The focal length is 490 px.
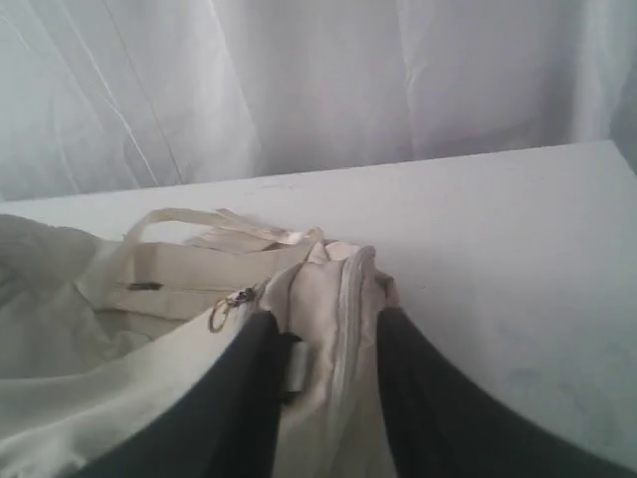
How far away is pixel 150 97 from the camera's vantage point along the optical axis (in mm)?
772

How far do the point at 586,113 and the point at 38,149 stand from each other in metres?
0.890

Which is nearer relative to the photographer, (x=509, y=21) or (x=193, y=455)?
(x=193, y=455)

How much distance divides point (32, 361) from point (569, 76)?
0.719 m

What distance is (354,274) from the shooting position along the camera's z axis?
1.219 ft

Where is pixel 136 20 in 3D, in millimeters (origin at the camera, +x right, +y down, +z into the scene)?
(-253, -279, 693)

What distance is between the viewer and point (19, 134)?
863 mm

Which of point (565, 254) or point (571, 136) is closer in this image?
point (565, 254)

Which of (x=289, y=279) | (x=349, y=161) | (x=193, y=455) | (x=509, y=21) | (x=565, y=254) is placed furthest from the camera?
(x=349, y=161)

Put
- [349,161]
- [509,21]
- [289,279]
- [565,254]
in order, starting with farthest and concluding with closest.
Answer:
[349,161] > [509,21] > [565,254] > [289,279]

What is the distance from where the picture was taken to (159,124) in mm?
803

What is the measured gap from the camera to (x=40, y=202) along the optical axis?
78.4cm

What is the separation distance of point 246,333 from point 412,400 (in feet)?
0.131

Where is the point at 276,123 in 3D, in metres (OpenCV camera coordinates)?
(-0.065, -0.150, 0.771)

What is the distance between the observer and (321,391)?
0.319 metres

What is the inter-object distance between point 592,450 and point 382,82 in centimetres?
51.0

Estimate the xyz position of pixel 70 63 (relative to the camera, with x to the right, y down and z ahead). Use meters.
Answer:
(-0.377, -0.238, 0.754)

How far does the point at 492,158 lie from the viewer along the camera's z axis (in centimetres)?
68.3

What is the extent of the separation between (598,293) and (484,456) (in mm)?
504

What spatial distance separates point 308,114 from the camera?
0.753 metres

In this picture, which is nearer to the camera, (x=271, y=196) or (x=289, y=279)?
(x=289, y=279)

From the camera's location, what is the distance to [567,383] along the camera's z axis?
42.7 cm

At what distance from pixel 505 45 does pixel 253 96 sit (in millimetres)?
359
